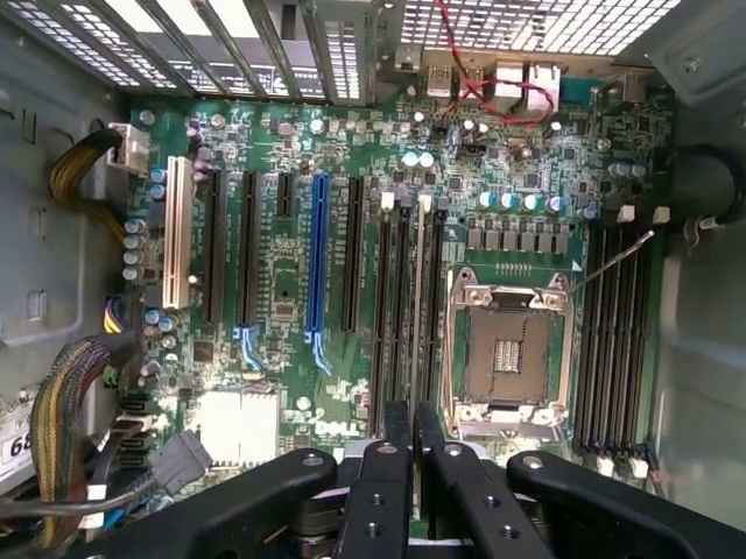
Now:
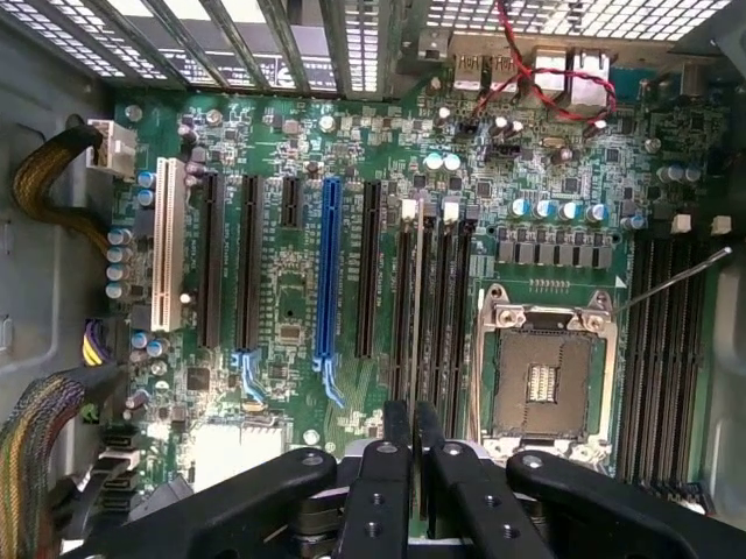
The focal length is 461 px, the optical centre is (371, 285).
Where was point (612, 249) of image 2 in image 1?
[568, 237]
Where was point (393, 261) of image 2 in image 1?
[375, 247]
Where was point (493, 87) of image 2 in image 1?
[461, 95]
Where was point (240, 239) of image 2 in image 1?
[241, 228]
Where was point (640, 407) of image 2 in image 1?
[595, 376]
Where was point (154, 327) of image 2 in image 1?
[165, 305]
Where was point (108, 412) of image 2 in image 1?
[125, 379]
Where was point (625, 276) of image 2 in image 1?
[580, 261]
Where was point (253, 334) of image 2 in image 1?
[252, 312]
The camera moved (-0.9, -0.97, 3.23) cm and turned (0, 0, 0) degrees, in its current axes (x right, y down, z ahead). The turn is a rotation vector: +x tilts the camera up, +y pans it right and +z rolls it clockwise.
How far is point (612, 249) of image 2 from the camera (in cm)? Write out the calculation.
In image 1: (568, 237)
Lens distortion: small
Without the rotation = (568, 237) rotated by (0, 0, 0) degrees = (568, 237)
Disparity in x = 568 − 612 = -44 px
Pixels from centre = 568 − 371 = 197 px
Depth = (focal length × move right − pixels from centre × move ahead) ÷ disparity = (461 × (-0.9) − 197 × 3.23) ÷ (-44) = (-414.9 − 636.31) ÷ (-44) = -1051.21 ÷ (-44) = 23.9 cm
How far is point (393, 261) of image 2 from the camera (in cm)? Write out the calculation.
In image 1: (375, 247)
Lens distortion: small
Without the rotation = (375, 247) rotated by (0, 0, 0) degrees = (375, 247)
Disparity in x = 375 − 393 = -18 px
Pixels from centre = 375 − 371 = 4 px
Depth = (focal length × move right − pixels from centre × move ahead) ÷ disparity = (461 × (-0.9) − 4 × 3.23) ÷ (-18) = (-414.9 − 12.92) ÷ (-18) = -427.82 ÷ (-18) = 23.8 cm
